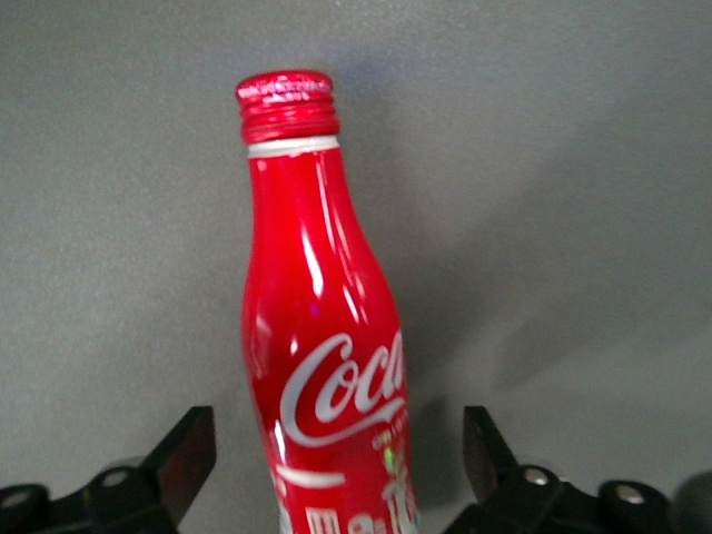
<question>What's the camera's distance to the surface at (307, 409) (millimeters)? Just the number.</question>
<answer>120</answer>
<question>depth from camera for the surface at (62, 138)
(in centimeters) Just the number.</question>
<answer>14.6</answer>
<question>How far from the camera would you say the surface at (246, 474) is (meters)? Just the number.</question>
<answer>0.177</answer>
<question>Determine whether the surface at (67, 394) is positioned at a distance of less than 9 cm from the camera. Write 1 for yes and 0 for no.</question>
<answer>0</answer>
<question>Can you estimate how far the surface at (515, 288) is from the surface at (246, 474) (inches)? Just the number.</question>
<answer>5.2</answer>
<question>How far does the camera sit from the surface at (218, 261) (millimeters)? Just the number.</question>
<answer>155</answer>
